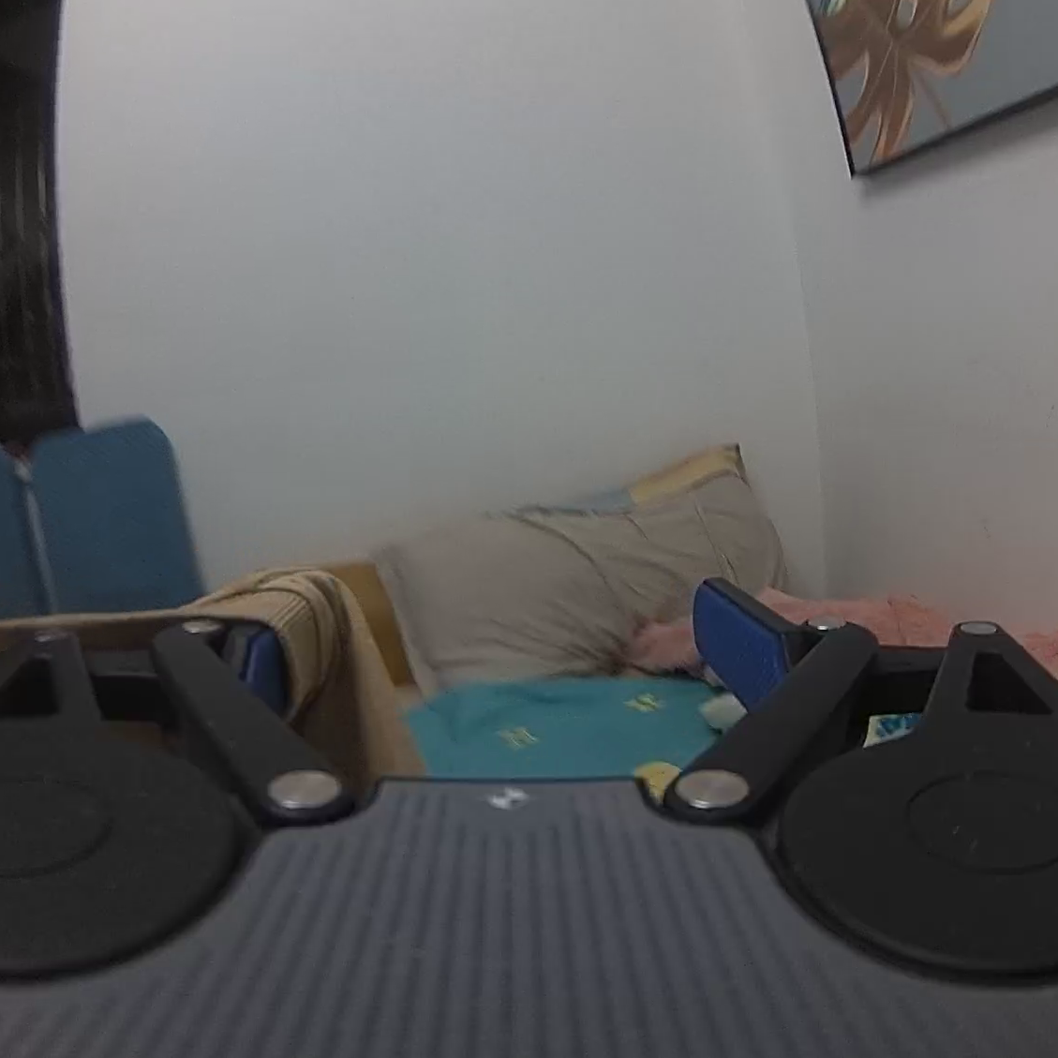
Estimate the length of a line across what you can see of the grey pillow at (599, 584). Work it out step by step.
Real size ≈ 66.8 cm
Edges: (397, 621), (781, 552)
Apparent size = √((781 - 397)² + (621 - 552)²) = 390 px
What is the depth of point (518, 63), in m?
1.23
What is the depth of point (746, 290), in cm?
129.1
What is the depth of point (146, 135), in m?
1.21
